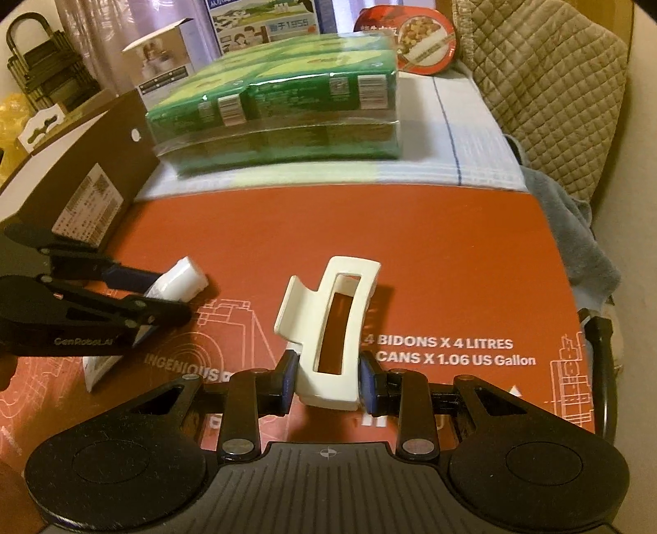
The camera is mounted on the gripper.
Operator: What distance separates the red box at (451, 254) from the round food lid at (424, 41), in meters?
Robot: 0.421 meters
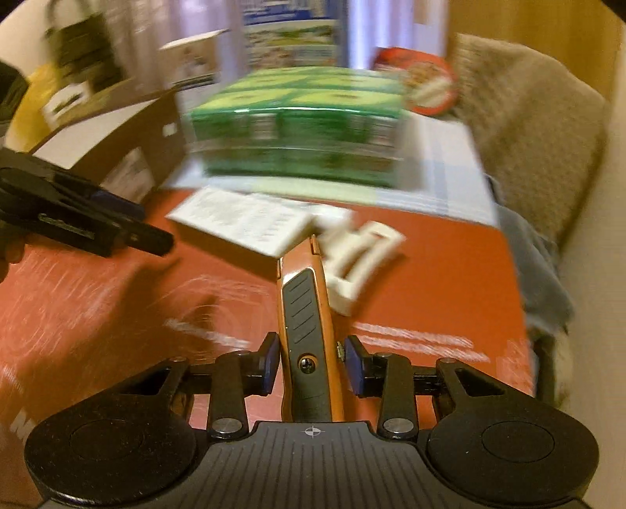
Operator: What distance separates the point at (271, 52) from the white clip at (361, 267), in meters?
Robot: 0.561 meters
